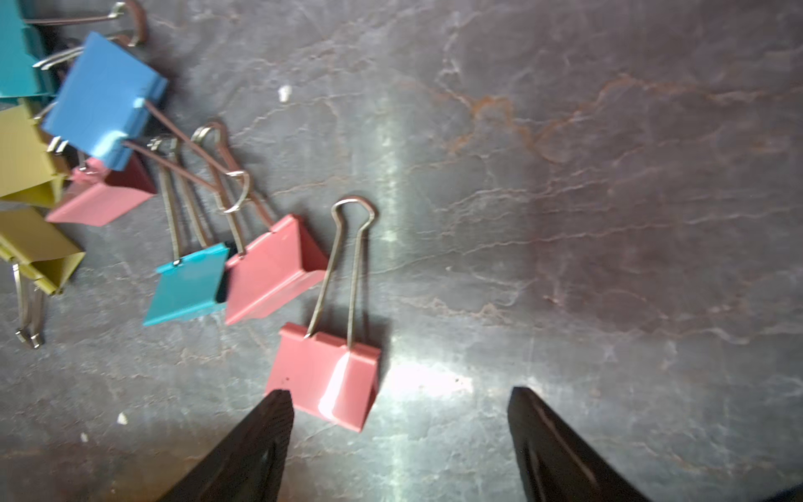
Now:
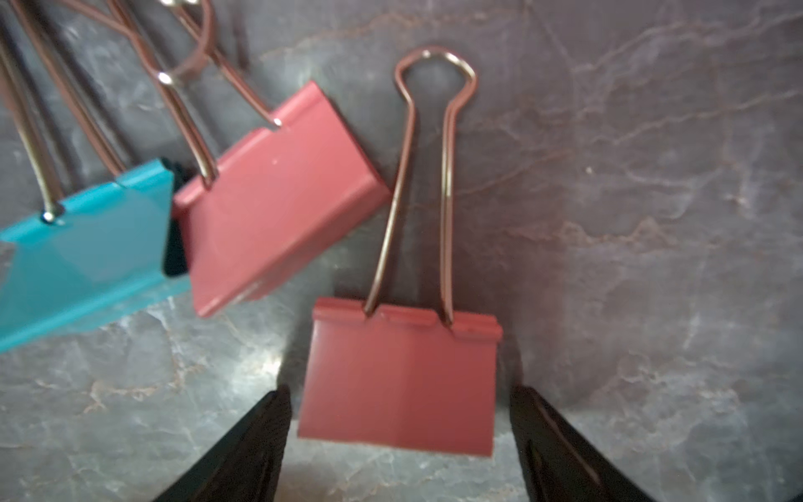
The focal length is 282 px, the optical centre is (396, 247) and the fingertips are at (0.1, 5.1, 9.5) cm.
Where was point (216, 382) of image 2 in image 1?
[240, 361]
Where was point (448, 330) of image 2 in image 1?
[347, 352]
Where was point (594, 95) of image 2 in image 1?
[448, 225]
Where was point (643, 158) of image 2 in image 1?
[482, 265]
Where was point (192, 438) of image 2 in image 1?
[225, 391]
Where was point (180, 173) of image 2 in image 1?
[232, 247]
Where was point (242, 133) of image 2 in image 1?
[262, 230]
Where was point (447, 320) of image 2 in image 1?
[347, 347]
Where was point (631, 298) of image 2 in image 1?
[482, 354]
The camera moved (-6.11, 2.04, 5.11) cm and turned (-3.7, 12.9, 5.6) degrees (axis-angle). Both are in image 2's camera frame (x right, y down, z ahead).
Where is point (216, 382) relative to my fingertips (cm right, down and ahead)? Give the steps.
Same point in image 1: (240, 361)
Lens distortion: small
With the camera's turn undone = (240, 361) rotated by (3.7, -12.9, -5.6) degrees = (164, 377)
Shift in x = 164 - 216 = -52 px
Pixels from centre = 164 - 396 = -232 px
Depth = (focal length * move right - pixels from centre * move ahead) / shift = (282 * (-6.11) - (-232) * 5.11) / (-52) = (-1723.02 - (-1185.52)) / (-52) = -537.5 / (-52) = 10.3 cm
Right of the camera: about -6.6 cm
Down from the camera: about 4.5 cm
Offset = (right, down, depth) - fingertips = (-6.6, 4.5, 10.3) - (0.1, 5.1, 9.5) = (-6.7, -0.6, 0.8) cm
Between the fingers? no
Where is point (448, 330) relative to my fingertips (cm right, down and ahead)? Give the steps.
Same point in image 1: (347, 352)
Lens distortion: small
With the camera's turn undone = (347, 352) rotated by (3.7, -12.9, -5.6) degrees = (290, 345)
Shift in x = 290 - 448 = -158 px
Pixels from centre = 290 - 396 = -106 px
Depth = (focal length * move right - pixels from centre * move ahead) / shift = (282 * (-6.11) - (-106) * 5.11) / (-158) = (-1723.02 - (-541.66)) / (-158) = -1181.36 / (-158) = 7.5 cm
Right of the camera: about 1.4 cm
Down from the camera: about 2.0 cm
Offset = (right, down, depth) - fingertips = (1.4, 2.0, 7.5) - (0.1, 5.1, 9.5) = (1.3, -3.1, -2.0) cm
Between the fingers? no
